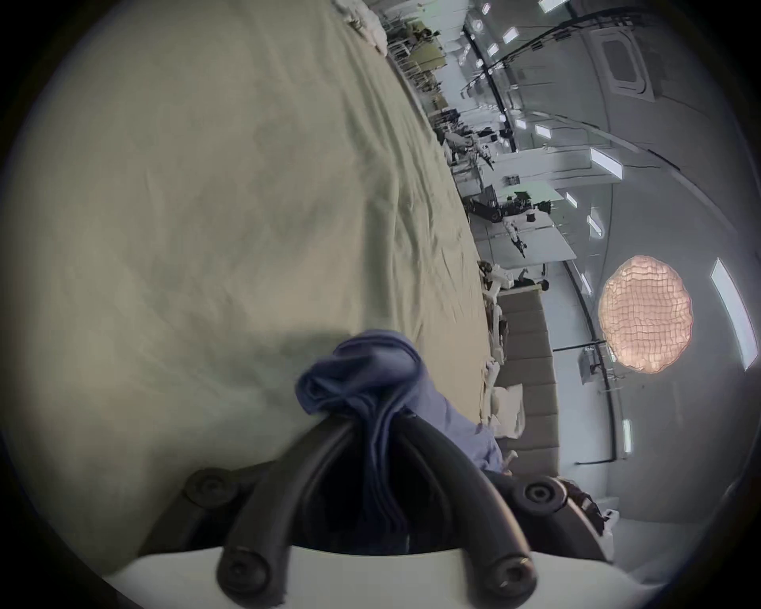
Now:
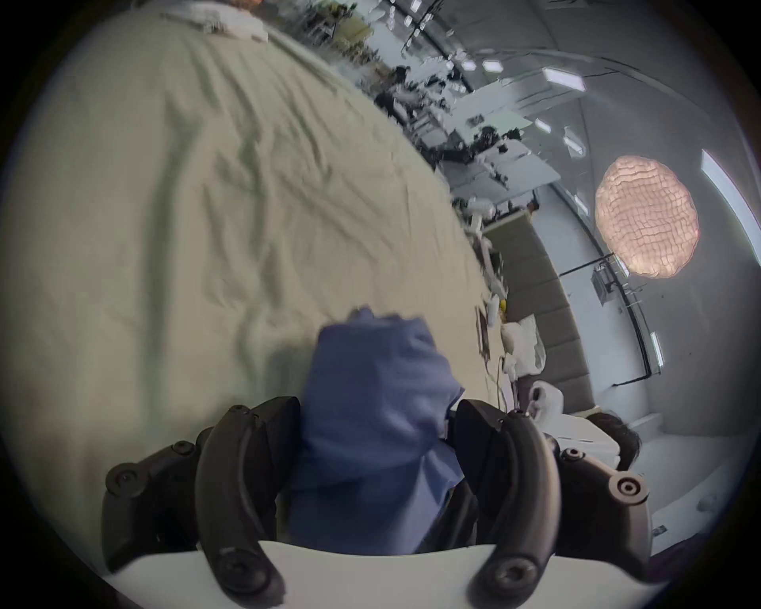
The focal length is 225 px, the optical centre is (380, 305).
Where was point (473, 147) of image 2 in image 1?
[504, 208]
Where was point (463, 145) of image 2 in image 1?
[495, 204]
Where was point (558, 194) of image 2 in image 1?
[567, 269]
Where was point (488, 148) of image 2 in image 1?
[518, 213]
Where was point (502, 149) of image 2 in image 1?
[530, 218]
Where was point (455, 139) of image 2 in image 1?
[489, 195]
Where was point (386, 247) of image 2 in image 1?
[453, 317]
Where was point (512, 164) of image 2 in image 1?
[533, 232]
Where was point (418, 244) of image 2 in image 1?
[464, 311]
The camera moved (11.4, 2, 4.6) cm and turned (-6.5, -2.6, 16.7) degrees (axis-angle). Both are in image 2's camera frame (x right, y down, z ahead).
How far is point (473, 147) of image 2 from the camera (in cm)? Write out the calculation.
Same point in image 1: (504, 208)
Lens distortion: too large to triangulate
Estimated depth ≈ 212.2 cm
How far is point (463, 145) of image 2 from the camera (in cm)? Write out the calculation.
Same point in image 1: (495, 204)
Lens distortion: too large to triangulate
Estimated depth ≈ 217.2 cm
